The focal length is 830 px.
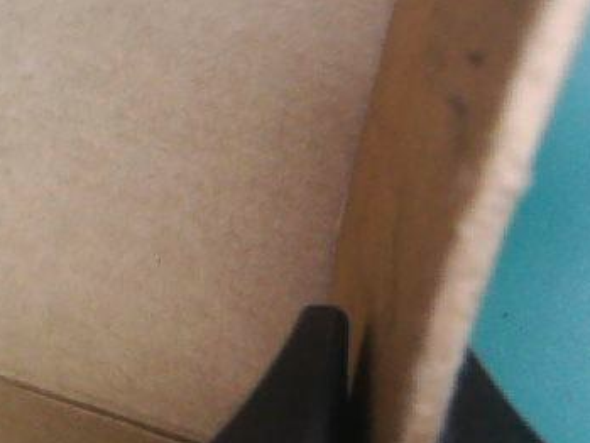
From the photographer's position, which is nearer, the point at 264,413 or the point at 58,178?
the point at 264,413

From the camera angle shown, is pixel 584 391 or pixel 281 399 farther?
pixel 584 391

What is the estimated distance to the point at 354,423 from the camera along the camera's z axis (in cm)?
10.9

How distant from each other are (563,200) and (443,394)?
0.095m

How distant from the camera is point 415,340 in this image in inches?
3.48

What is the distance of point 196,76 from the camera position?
174 millimetres

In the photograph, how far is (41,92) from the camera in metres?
0.183

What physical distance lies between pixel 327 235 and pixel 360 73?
0.035 m

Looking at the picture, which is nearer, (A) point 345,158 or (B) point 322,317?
(B) point 322,317

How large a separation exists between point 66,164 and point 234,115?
0.040 meters

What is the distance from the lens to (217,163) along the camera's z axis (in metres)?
0.177

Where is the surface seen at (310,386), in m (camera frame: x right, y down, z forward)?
(0.002, 0.018, 0.096)

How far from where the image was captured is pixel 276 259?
180 mm

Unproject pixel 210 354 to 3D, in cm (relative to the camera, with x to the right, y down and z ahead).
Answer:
(-1.8, 2.9, 18.9)

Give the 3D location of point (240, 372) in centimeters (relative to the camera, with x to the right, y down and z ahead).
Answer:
(-1.2, 3.3, 18.8)

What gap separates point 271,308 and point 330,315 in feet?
0.224

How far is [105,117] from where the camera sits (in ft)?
0.594

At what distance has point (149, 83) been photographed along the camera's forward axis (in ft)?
0.580

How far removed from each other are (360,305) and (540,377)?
2.88 inches

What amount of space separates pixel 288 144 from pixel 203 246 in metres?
0.030

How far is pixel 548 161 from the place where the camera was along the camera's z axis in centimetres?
16.9
